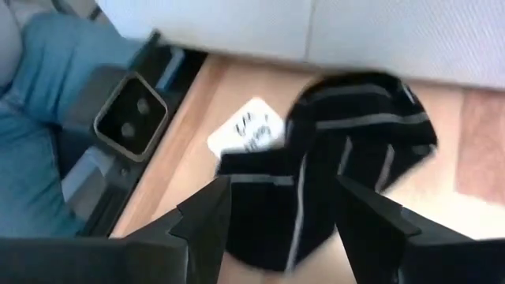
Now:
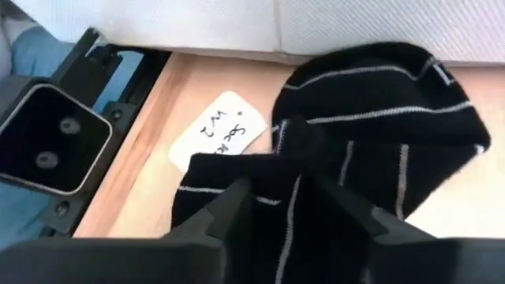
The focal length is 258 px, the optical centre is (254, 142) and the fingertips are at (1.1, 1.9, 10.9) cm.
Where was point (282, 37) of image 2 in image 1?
[309, 51]
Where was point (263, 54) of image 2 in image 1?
[289, 62]
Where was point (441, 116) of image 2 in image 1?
[409, 126]
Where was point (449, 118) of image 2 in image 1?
[414, 127]
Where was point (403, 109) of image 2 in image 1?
[385, 120]
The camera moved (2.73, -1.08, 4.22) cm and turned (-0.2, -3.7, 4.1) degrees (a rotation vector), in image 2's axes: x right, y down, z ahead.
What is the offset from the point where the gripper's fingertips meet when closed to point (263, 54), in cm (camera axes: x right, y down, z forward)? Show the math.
Match in image 1: (289, 62)
Lens distortion: small
Without the rotation = (289, 62) rotated by (0.2, 3.7, -4.1) degrees = (300, 57)
Shift in x = 300 − 263 = 37 px
Pixels from centre = 300 − 254 = 46 px
Depth = (focal length × move right − pixels from centre × move ahead) / shift = (258 × 2.73 − 46 × 4.22) / 37 = (704.34 − 194.12) / 37 = 510.22 / 37 = 13.8 cm
Right of the camera = (x − centre x) × depth / focal length = (263 − 254) × 13.8 / 258 = 0.5 cm
Down from the camera = (y − centre y) × depth / focal length = (54 − 142) × 13.8 / 258 = -4.7 cm
Offset = (right, down, depth) − fingertips = (0.5, -4.7, 13.8) − (1.1, 1.9, 10.9) = (-0.6, -6.6, 2.9) cm
Between the fingers? no
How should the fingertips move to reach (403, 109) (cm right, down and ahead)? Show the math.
Match in image 1: (385, 120)
Lens distortion: small
Without the rotation = (385, 120) rotated by (0.2, 3.7, -4.1) degrees = (405, 108)
Shift in x = 405 − 403 = 2 px, too small to triangulate
Depth by eye ≈ 10.0 cm
Right of the camera = (x − centre x) × depth / focal length = (403 − 254) × 10.0 / 258 = 5.8 cm
Down from the camera = (y − centre y) × depth / focal length = (109 − 142) × 10.0 / 258 = -1.3 cm
Offset = (right, down, depth) − fingertips = (5.8, -1.3, 10.0) − (1.1, 1.9, 10.9) = (4.7, -3.2, -0.9) cm
Between the fingers? no
